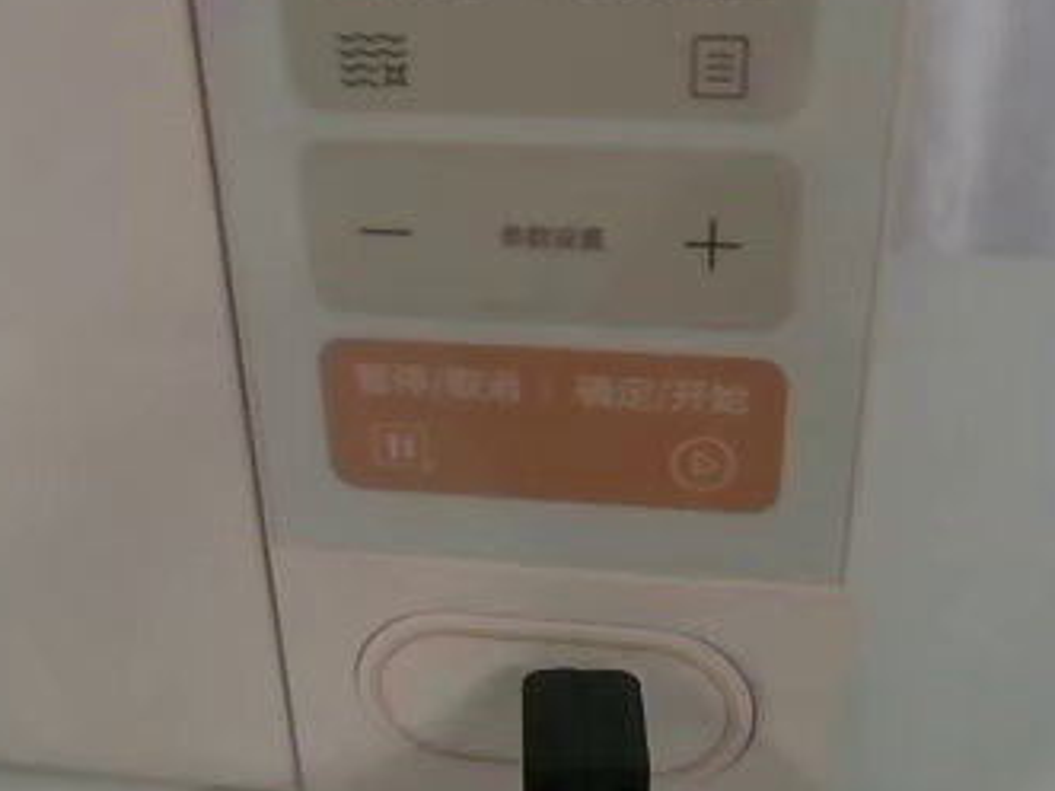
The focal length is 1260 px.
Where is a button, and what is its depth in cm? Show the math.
Position in the image: (438, 231)
Opposite edges: (312, 230), (796, 244)
Span in pixels = √((796 - 312)² + (244 - 230)²) = 484 px
True span ≈ 5.6 cm
Depth = focal length × true span / span in pixels = 1260 × 5.6 / 484 = 14.6 cm
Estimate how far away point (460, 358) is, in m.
0.155
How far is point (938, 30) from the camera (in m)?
0.464
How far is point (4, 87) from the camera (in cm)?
15.0
